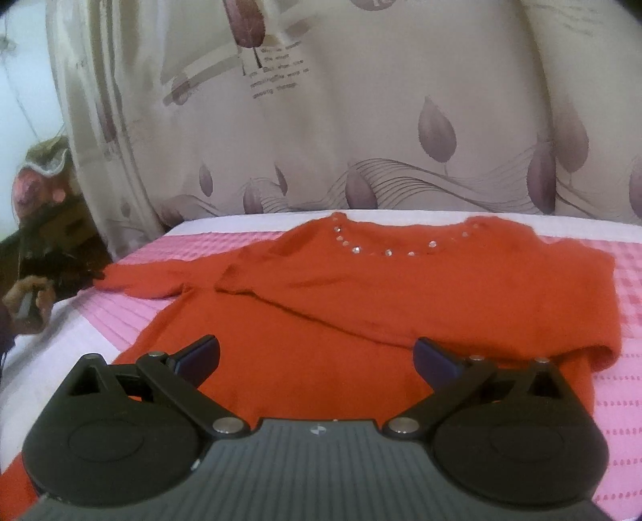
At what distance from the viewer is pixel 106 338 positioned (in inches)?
11.53

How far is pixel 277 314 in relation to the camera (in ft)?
0.839

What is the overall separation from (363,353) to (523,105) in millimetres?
351

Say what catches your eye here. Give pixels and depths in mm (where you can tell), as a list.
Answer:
- pink checked bed cover (602, 421)
- beige curtain (361, 120): 384 mm

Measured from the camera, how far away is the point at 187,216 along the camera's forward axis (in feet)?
2.299

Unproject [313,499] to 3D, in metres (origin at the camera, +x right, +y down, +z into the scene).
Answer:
(0.000, 0.037, 0.036)

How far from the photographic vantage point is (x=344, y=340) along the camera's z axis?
0.208 m

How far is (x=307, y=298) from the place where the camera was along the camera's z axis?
0.258 metres

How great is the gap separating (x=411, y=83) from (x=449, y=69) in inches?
2.26

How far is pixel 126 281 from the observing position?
1.360ft

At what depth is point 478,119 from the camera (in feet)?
0.977

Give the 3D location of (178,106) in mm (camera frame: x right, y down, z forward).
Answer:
(-294, -357, 536)

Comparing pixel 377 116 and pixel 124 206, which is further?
pixel 124 206

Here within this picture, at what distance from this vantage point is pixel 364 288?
0.836 feet

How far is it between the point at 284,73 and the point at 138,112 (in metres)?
0.413

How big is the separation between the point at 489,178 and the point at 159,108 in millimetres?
685

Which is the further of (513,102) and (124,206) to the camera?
(124,206)

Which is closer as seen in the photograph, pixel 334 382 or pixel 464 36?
pixel 334 382
